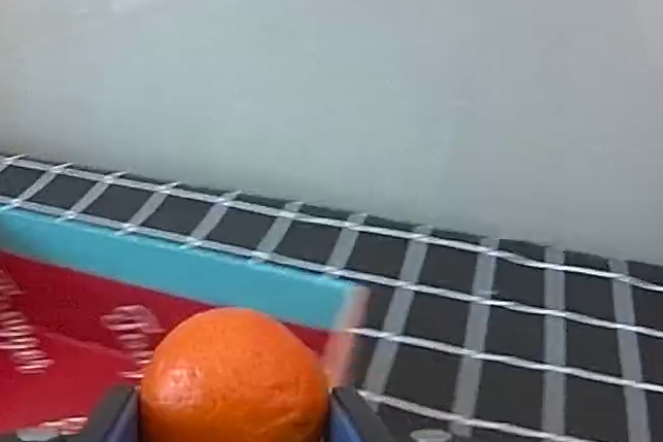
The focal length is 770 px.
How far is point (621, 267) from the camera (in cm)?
39.6
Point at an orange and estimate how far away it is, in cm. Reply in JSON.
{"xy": [232, 394], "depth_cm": 11.8}
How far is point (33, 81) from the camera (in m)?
0.534
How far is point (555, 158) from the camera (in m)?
0.430
